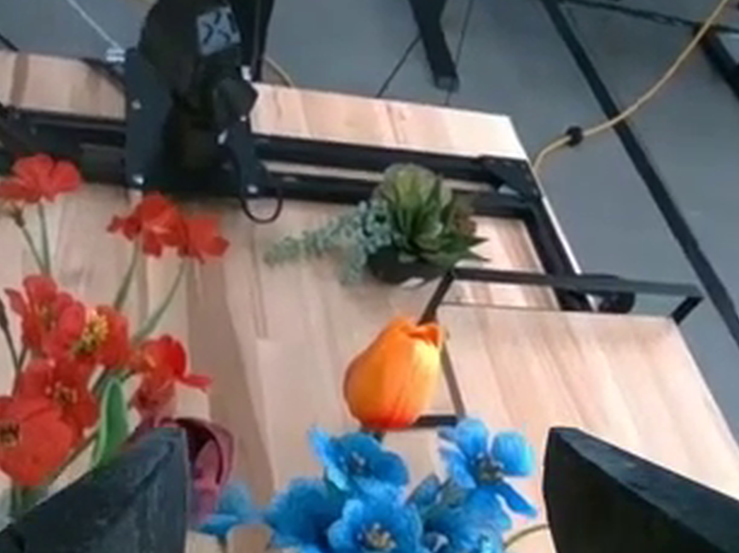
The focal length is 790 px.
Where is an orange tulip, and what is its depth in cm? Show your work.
Position in the image: (394, 370)
Edges: (356, 420), (441, 330)
Size in pixels = sqrt((441 - 356)^2 + (420 - 330)^2) = 124 px
True size ≈ 4.6 cm
Depth = focal length * true size / size in pixels = 790 * 4.6 / 124 = 29.3 cm
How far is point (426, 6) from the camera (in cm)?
276.4
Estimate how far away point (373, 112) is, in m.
0.908
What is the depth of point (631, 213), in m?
2.452
